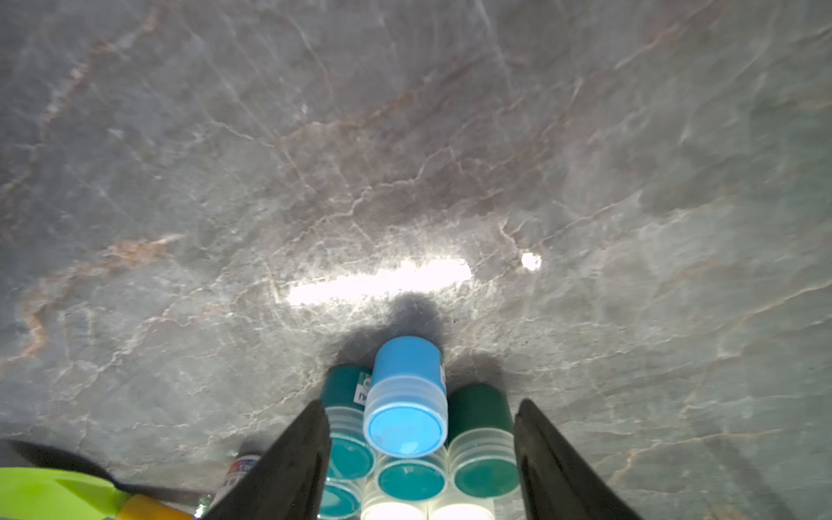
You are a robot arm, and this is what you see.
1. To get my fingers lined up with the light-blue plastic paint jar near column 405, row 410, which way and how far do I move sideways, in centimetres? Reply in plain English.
For the light-blue plastic paint jar near column 405, row 410: 0.5 centimeters left.
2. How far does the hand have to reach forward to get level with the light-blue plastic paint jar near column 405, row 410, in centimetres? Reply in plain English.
Close to 1.2 centimeters.
